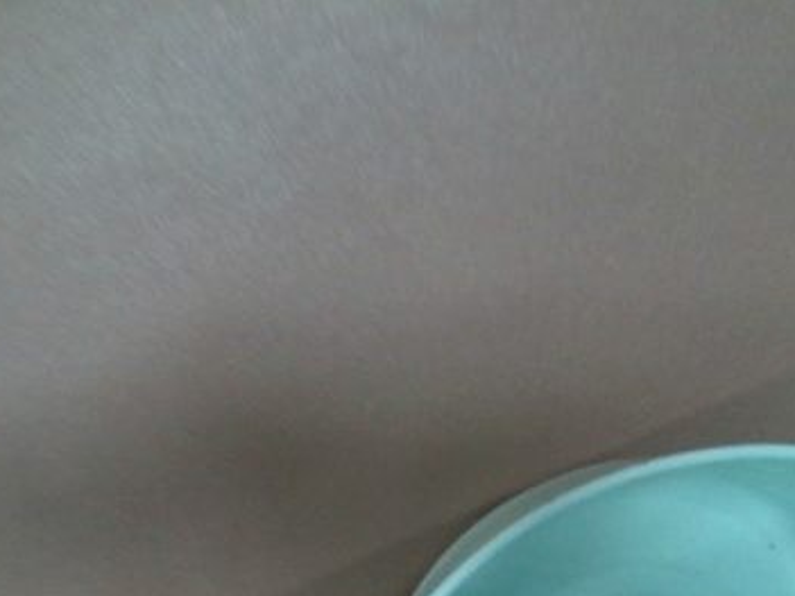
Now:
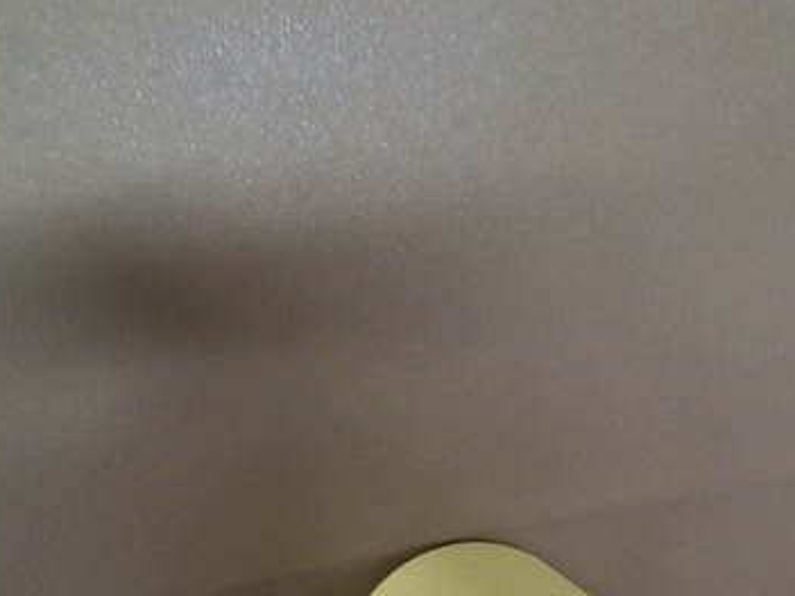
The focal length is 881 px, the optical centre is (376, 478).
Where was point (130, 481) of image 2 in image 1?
out of view
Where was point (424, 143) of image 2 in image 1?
out of view
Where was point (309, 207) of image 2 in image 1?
out of view
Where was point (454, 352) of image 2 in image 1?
out of view
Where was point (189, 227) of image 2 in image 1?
out of view
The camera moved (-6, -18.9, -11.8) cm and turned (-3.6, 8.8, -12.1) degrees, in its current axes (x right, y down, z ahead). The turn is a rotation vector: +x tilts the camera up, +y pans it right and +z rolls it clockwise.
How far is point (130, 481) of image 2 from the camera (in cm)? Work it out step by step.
Match in image 1: out of view, so can't triangulate
Estimated depth ≈ 19.3 cm
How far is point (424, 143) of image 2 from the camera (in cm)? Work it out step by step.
Match in image 1: out of view, so can't triangulate
Estimated depth ≈ 17.8 cm
